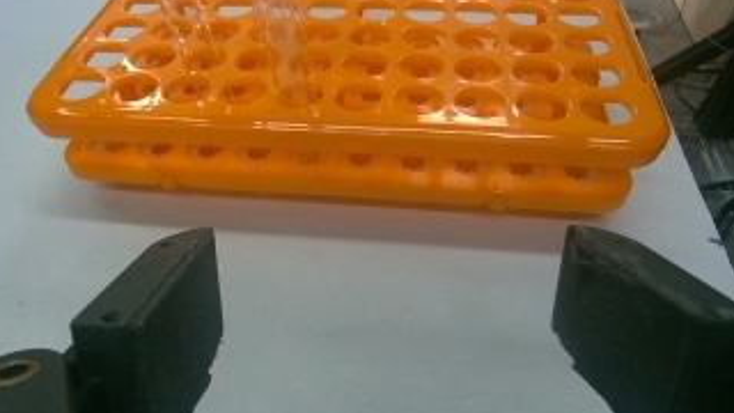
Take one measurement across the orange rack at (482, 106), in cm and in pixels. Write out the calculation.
Physical size ≈ 23.8 cm
Edges: (30, 100), (657, 100)
Size in pixels = 657 - 30 = 627 px
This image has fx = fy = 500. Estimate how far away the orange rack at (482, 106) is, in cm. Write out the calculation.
Depth = focal length · physical size / size in pixels = 500 · 23.8 / 627 = 19.0 cm
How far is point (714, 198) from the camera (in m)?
1.18
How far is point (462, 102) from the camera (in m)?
0.19
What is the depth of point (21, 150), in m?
0.25
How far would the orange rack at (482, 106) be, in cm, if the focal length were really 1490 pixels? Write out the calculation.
Depth = focal length · physical size / size in pixels = 1490 · 23.8 / 627 = 56.6 cm
